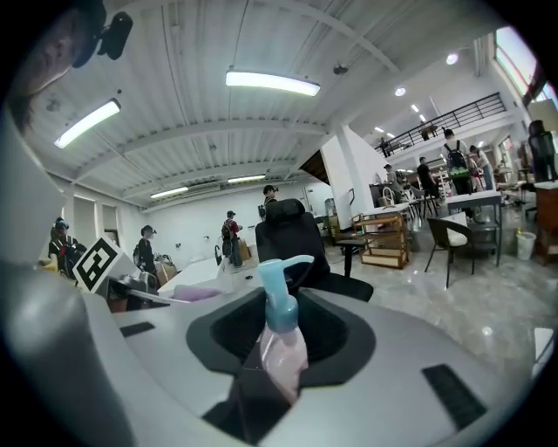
- farther from viewpoint pixel (214, 149) vs pixel (357, 282): pixel (214, 149)
- pixel (334, 267) or pixel (312, 174) farther away: pixel (312, 174)
- 3D dist pixel (214, 149) to pixel (381, 286): 389 centimetres
- straight-line distance pixel (213, 251) to pixel (334, 267): 420 centimetres
- measured distance pixel (244, 264) to pixel (312, 174): 389 centimetres
- sensor-to-pixel (213, 251) distance: 451 centimetres
- pixel (244, 264) observed depth: 379 centimetres
